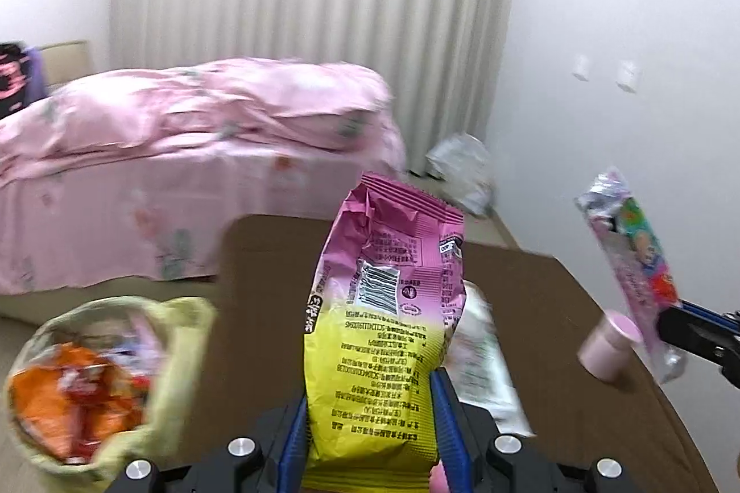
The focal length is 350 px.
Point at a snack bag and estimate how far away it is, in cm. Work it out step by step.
Pixel: (388, 294)
Opposite edges: (305, 325), (446, 349)
Apparent size = √((446 − 305)² + (349 − 325)²) = 143 px
Actual size ≈ 4.9 cm
Depth = focal length × actual size ÷ apparent size = 350 × 4.9 ÷ 143 = 12.0 cm
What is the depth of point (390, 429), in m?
0.102
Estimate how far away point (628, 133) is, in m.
0.775
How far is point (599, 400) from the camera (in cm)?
31.2
